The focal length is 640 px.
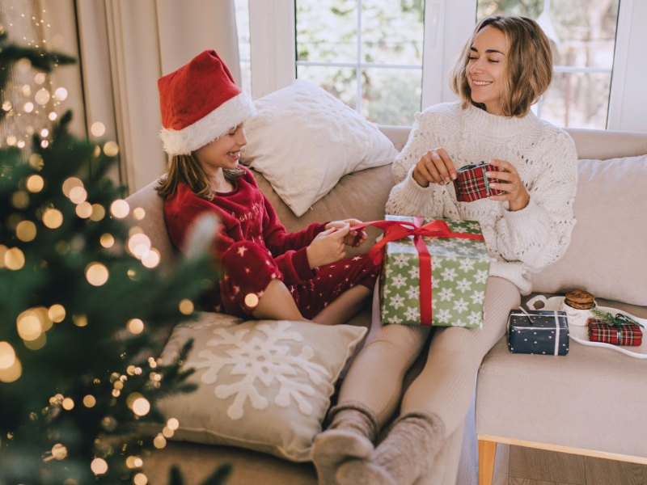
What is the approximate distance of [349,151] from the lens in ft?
7.13

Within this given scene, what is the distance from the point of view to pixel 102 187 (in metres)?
0.78

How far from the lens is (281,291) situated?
62.1 inches

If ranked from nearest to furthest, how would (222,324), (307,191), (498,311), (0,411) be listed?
1. (0,411)
2. (222,324)
3. (498,311)
4. (307,191)

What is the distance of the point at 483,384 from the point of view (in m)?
1.69

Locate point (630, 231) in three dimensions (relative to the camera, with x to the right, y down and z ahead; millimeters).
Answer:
(940, -33, 1954)

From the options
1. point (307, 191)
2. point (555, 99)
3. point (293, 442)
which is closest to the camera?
point (293, 442)

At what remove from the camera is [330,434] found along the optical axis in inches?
43.5

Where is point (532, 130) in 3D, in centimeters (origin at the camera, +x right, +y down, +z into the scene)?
(63, -34, 193)

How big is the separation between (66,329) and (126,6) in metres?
2.27

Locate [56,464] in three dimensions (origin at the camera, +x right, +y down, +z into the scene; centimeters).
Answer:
(-31, 25, 73)

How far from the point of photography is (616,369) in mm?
1629

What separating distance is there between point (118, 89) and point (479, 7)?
5.14 feet

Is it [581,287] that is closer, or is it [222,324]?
[222,324]

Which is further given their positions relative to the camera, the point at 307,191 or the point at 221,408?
the point at 307,191

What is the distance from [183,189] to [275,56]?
144 centimetres

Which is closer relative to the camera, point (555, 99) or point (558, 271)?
point (558, 271)

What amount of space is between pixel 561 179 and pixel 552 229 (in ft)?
0.49

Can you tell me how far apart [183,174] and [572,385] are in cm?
115

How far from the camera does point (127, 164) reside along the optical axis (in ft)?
9.21

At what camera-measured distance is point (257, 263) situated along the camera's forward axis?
156cm

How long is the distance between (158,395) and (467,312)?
975 mm

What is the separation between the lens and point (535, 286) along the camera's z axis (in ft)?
6.79
